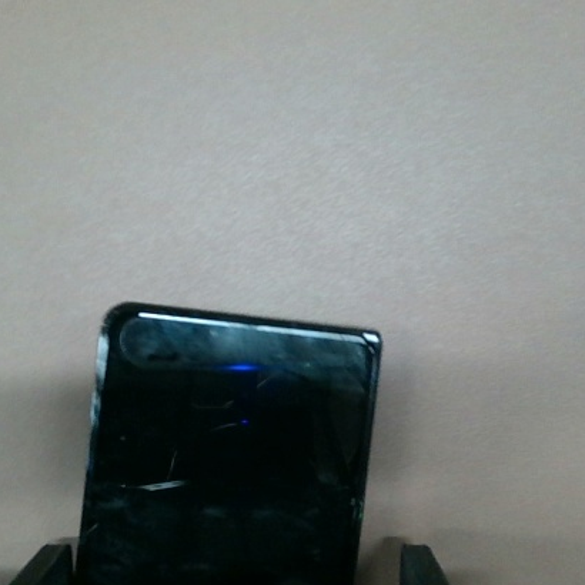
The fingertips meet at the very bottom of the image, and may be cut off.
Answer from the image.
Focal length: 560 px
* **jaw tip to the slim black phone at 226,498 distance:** 3.6 cm
